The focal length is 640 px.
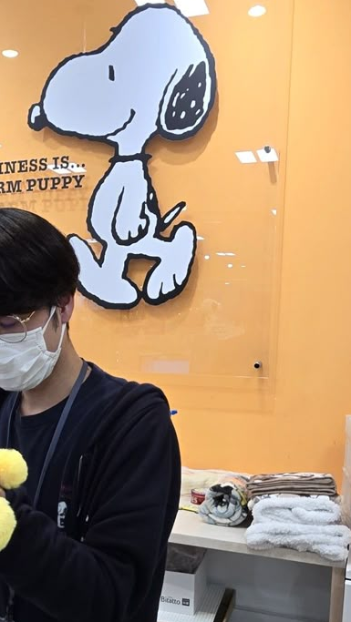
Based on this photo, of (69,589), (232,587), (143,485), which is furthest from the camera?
(232,587)

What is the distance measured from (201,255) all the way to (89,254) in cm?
39

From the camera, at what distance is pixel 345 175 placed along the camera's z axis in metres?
1.95

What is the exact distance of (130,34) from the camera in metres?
2.17

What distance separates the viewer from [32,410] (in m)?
1.08

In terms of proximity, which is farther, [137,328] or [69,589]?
[137,328]

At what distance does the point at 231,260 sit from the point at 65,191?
2.13ft

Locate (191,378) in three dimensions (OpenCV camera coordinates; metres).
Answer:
(0.05, 0.23, 2.09)

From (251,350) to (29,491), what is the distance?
114 centimetres

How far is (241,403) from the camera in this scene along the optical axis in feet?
6.65

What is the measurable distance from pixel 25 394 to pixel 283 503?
0.78 metres

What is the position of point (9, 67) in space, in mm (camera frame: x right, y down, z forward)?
(-593, -847, 2353)

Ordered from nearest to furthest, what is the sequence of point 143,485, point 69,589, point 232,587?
point 69,589 < point 143,485 < point 232,587

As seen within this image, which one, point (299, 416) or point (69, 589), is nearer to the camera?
point (69, 589)

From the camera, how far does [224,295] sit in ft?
6.72

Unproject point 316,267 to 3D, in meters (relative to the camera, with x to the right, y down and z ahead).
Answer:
(0.41, -0.12, 1.97)

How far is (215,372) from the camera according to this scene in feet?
6.75

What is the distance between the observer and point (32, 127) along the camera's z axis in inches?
90.6

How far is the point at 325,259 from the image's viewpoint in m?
1.96

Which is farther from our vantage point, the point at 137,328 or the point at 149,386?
the point at 137,328

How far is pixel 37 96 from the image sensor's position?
231cm

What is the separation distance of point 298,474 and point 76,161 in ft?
4.20

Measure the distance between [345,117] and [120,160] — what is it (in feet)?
2.28
